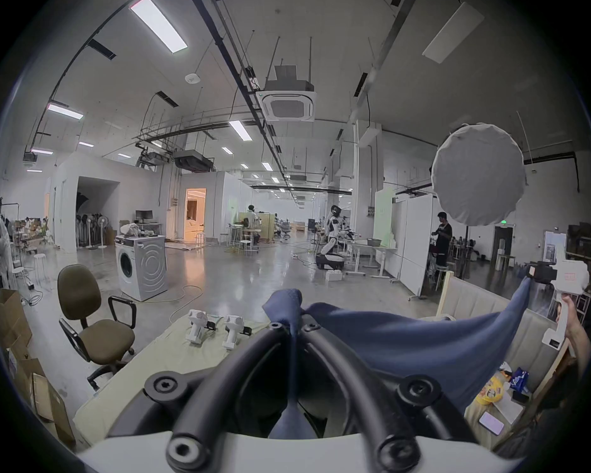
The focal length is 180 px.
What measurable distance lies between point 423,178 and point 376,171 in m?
2.68

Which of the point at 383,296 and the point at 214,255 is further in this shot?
the point at 214,255

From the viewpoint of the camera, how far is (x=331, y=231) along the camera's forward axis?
4397mm

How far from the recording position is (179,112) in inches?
190.69

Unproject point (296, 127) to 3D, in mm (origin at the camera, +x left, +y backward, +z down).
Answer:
(-57, -6708, -4620)

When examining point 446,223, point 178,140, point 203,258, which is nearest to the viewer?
point 446,223

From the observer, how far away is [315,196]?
7584 mm

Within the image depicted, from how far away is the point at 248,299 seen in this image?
249.8 centimetres

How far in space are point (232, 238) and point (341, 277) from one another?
4705 millimetres

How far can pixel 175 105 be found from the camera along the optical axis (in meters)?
4.38

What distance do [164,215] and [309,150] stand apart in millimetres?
7110

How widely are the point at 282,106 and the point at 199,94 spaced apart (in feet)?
12.86

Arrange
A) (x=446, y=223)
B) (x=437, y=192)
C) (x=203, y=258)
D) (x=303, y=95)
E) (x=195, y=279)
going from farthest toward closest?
(x=203, y=258) → (x=446, y=223) → (x=195, y=279) → (x=303, y=95) → (x=437, y=192)

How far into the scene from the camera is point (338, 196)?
7464 mm

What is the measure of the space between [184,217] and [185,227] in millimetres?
469

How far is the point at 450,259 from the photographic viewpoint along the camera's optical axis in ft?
11.20

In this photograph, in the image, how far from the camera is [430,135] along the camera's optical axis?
5.06 meters

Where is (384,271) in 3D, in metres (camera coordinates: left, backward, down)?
(-2.341, -4.276, 0.917)

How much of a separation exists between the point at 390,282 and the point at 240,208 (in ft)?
21.66

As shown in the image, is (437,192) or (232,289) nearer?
(437,192)

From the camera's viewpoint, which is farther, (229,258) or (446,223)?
(229,258)

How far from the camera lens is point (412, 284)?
111.90 inches

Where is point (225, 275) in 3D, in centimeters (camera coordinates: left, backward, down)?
(145.3, -346.6, 80.3)
